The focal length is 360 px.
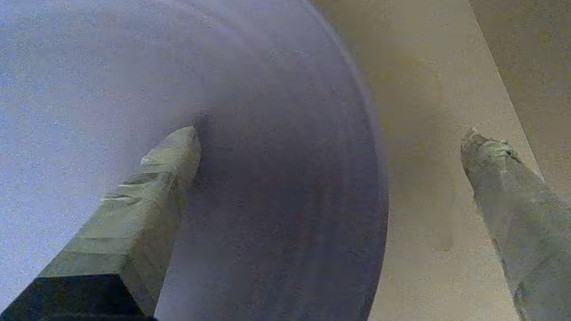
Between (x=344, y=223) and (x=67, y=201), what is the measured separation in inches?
4.31

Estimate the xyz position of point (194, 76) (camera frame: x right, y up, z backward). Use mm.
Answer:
(-40, 37, -161)

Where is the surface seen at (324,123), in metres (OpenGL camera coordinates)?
(0.016, 0.015, -0.150)

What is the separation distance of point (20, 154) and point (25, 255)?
40mm

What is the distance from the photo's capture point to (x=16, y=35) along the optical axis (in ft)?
0.53

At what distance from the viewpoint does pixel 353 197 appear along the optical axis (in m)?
0.14

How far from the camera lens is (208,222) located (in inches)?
5.90

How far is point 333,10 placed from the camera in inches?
6.91

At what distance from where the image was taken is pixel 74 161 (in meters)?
0.15

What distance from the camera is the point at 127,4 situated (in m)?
0.16

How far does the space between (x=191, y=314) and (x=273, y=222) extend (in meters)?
0.05

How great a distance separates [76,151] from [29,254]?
0.139 feet

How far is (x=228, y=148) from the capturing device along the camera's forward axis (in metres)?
0.15

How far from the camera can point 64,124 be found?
0.510ft

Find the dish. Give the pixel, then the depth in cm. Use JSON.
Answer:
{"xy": [112, 98], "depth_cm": 15.9}
